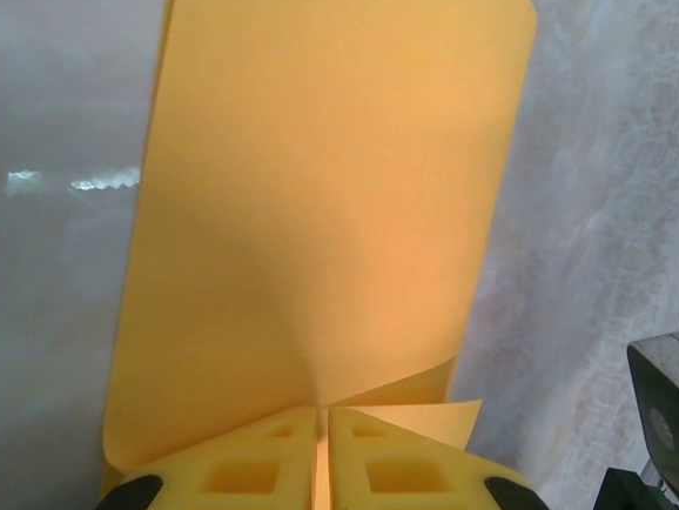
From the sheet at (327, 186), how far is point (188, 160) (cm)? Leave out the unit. 2.6
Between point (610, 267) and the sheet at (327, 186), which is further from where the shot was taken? point (610, 267)
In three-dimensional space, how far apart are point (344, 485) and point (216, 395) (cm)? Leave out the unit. 2.5
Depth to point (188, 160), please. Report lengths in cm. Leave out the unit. 6.5
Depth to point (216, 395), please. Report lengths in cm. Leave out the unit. 7.4
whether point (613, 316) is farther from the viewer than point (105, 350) yes
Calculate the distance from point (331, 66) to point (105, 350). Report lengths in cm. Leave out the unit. 5.7
